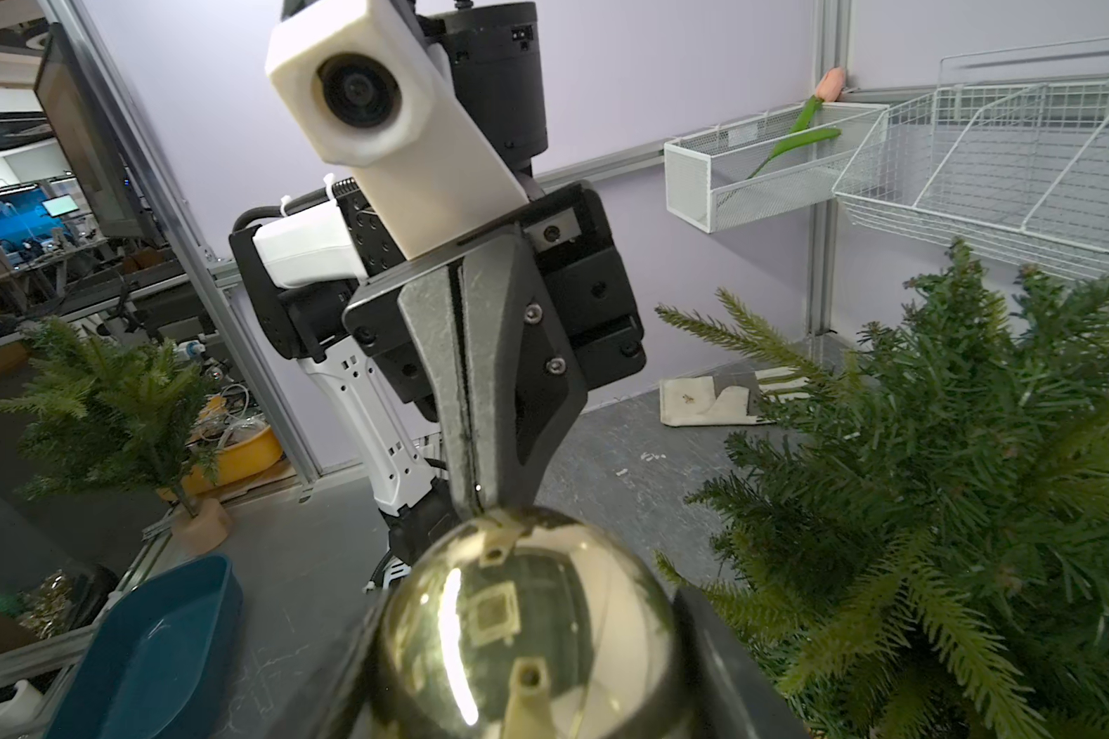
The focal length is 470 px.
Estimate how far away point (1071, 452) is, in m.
0.223
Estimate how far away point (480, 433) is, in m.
0.109
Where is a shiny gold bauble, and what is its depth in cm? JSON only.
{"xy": [529, 685], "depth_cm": 6.5}
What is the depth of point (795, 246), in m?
0.866
